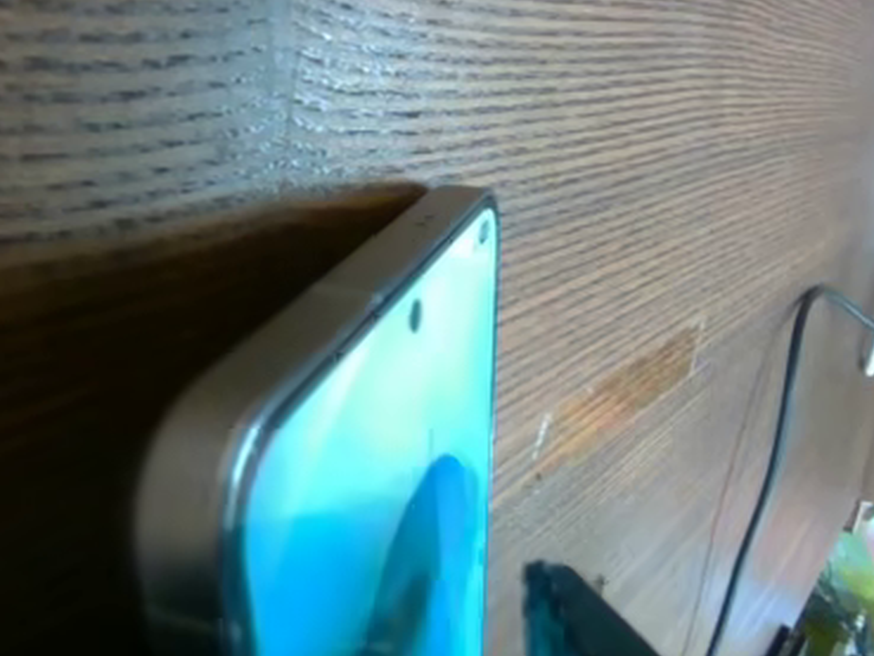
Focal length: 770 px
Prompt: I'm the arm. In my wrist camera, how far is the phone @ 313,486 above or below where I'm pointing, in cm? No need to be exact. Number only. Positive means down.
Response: -3

